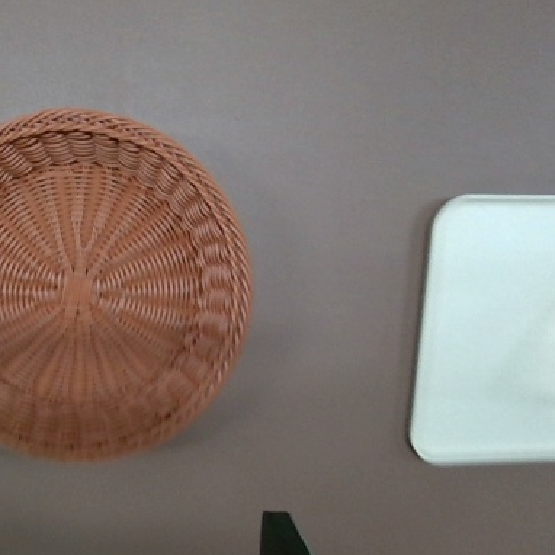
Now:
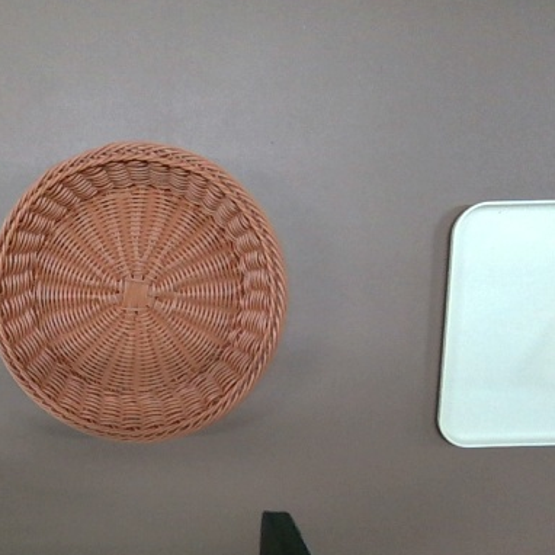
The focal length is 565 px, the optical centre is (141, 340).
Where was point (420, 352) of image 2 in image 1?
[393, 359]
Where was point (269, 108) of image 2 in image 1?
[234, 77]
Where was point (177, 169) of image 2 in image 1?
[128, 143]
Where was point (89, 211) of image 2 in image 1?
[22, 191]
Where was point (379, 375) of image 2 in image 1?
[349, 384]
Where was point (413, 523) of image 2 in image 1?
[380, 544]
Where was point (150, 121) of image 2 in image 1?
[96, 86]
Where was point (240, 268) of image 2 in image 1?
[198, 262]
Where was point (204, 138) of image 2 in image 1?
[159, 110]
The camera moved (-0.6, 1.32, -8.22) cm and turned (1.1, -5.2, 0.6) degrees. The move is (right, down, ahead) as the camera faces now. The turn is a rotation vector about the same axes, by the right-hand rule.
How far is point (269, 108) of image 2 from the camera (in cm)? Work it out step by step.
Same point in image 1: (234, 77)
Lens distortion: small
Without the rotation = (234, 77) rotated by (-1.1, 5.2, -0.6) degrees = (284, 84)
Disparity in y = 84 - 108 = -24 px
Pixels from centre = 84 - 340 = -256 px
Depth = (focal length · move down - pixels from centre · move ahead) / disparity = (565 · 1.32 - (-256) · (-8.22)) / (-24) = (745.8 - 2104.32) / (-24) = -1358.52 / (-24) = 56.6 cm
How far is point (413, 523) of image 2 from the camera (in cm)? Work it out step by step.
Same point in image 1: (380, 544)
Lens distortion: small
Without the rotation = (380, 544) rotated by (-1.1, 5.2, -0.6) degrees = (447, 563)
Disparity in y = 563 - 523 = 40 px
Pixels from centre = 563 - 340 = 223 px
Depth = (focal length · move down - pixels from centre · move ahead) / disparity = (565 · 1.32 - 223 · (-8.22)) / 40 = (745.8 - (-1833.06)) / 40 = 2578.86 / 40 = 64.5 cm
